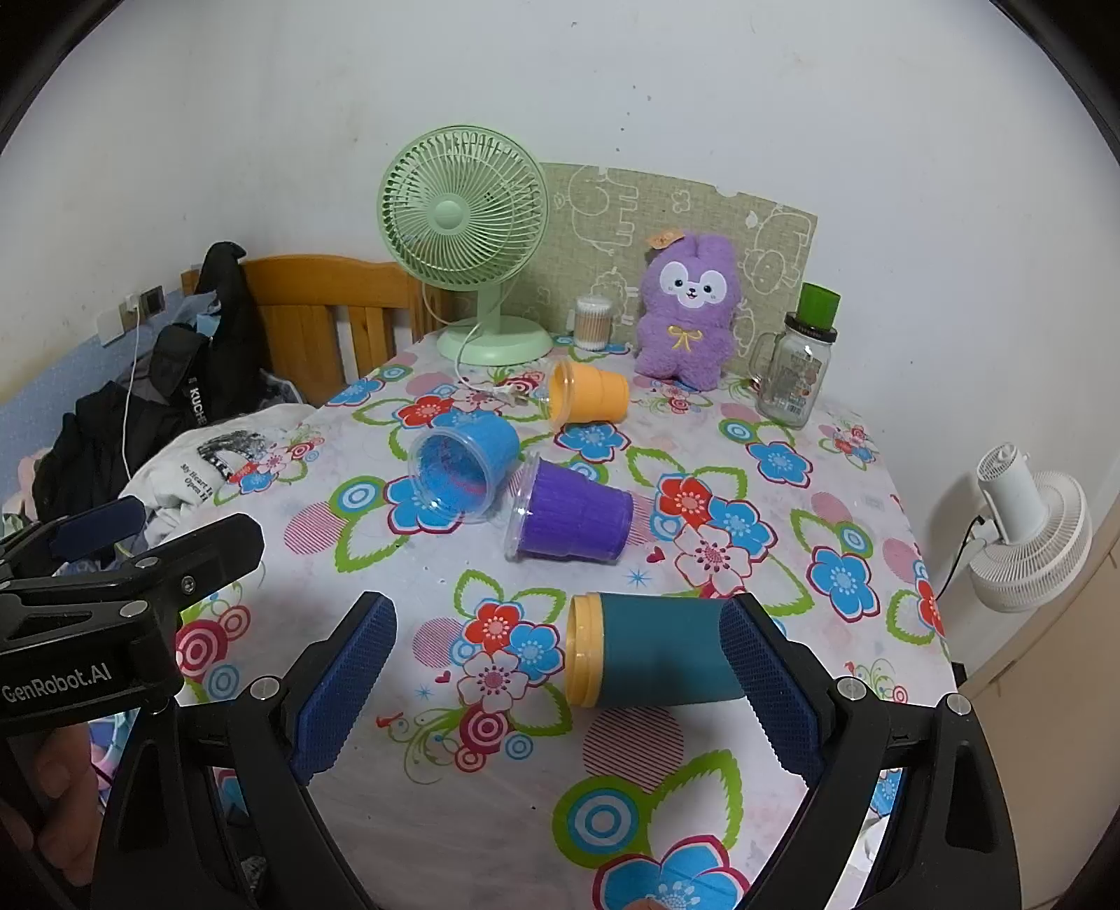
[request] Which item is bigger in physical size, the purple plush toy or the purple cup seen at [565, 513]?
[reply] the purple plush toy
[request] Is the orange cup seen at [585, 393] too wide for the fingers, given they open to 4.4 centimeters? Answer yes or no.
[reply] yes
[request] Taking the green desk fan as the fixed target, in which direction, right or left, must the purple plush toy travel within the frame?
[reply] left
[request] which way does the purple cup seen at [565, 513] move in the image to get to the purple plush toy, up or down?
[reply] up
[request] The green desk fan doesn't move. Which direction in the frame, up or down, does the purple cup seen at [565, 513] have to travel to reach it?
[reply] up
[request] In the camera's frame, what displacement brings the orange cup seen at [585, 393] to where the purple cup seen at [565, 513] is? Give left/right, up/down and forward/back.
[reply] 2.3 centimeters left, 10.8 centimeters down, 14.5 centimeters back
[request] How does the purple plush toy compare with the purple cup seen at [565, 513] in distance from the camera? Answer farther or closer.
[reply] farther
